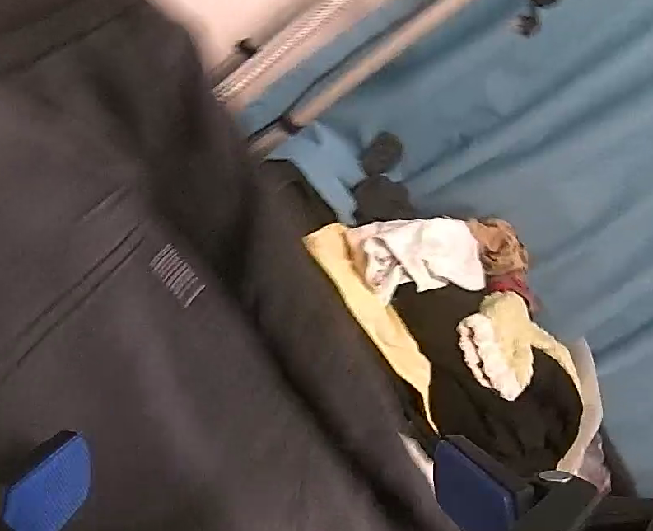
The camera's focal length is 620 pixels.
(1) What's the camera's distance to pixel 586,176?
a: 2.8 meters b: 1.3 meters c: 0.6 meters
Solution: b: 1.3 meters
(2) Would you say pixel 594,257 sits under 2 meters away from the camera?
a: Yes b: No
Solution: a: Yes
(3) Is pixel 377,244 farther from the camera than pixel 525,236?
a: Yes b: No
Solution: b: No
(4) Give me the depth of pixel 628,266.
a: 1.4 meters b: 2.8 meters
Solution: a: 1.4 meters
